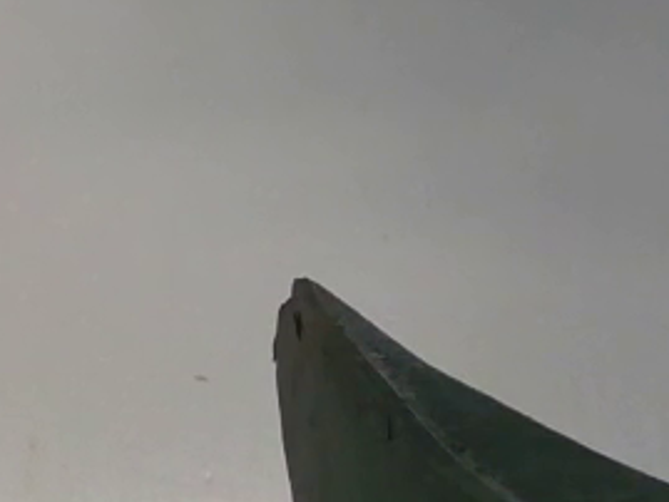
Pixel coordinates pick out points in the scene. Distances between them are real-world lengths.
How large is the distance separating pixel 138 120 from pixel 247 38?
0.102 ft

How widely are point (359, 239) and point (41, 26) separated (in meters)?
0.089

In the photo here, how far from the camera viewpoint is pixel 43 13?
0.240 metres

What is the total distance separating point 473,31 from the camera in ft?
0.712

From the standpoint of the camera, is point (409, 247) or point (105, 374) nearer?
point (409, 247)

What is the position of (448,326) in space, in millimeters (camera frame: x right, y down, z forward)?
(21, 15, 224)

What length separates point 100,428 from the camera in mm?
246

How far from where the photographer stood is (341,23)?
0.731 ft

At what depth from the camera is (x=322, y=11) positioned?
22.4 centimetres

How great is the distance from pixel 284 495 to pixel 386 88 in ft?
0.291

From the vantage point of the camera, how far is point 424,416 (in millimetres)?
100

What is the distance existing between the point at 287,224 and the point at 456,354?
4.2 cm

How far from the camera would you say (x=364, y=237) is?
0.743ft

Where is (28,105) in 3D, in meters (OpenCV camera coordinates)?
(-0.072, -0.034, 0.243)

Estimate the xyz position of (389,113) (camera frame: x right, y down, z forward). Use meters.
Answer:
(0.010, -0.028, 0.222)

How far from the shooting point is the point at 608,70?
0.694 feet

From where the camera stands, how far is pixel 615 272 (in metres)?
0.215

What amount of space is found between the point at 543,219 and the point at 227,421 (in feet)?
0.257

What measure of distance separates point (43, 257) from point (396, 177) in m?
0.084
